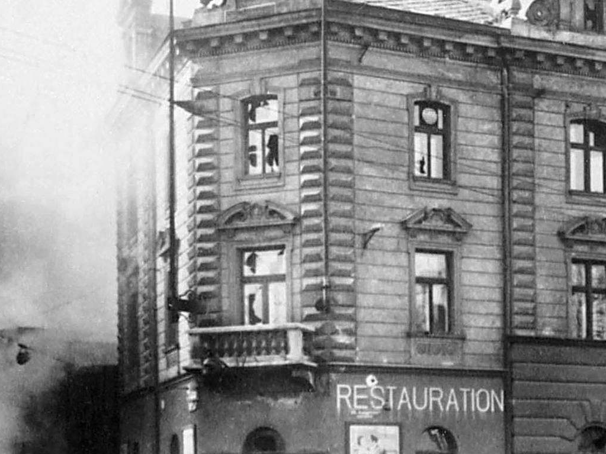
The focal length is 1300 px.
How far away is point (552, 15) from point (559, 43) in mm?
826

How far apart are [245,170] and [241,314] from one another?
11.1ft

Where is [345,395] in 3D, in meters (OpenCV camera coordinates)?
(0.94, 3.77, 29.17)

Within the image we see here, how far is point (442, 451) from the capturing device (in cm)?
3037

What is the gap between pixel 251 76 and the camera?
30.4 metres

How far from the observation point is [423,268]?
3070 centimetres

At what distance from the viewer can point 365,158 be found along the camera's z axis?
3001 cm

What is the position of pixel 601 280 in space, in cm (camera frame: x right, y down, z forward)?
(752, 136, 3279)

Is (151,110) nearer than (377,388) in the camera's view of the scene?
No

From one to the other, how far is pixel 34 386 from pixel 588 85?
28851mm

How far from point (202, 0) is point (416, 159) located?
646cm

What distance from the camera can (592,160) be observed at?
3299cm

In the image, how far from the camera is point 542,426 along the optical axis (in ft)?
102

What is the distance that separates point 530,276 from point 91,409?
21499mm

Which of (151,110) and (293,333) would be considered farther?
(151,110)

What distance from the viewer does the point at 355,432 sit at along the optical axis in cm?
2913

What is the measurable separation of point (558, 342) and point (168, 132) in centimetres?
1095

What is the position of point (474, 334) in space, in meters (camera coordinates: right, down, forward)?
(4.08, 2.56, 30.88)

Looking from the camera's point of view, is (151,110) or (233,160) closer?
(233,160)

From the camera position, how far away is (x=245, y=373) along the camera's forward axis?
29182 millimetres

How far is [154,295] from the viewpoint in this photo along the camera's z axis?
118 ft
